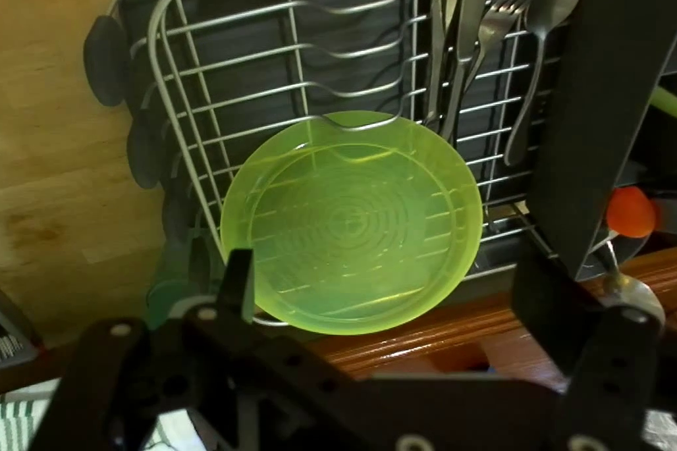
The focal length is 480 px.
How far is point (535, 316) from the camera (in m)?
0.15
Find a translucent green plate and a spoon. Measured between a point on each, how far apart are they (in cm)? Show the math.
Translucent green plate: pixel (353, 203), depth: about 37.1 cm
Spoon: pixel (548, 10), depth: about 35.8 cm
Offset across the image: about 20.1 cm
Depth offset = 37.1 - 35.8 = 1.3 cm
Distance = sqrt(offset across the image^2 + depth offset^2) = sqrt(20.1^2 + 1.3^2) = 20.1 cm
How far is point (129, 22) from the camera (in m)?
0.30
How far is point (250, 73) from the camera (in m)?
0.36
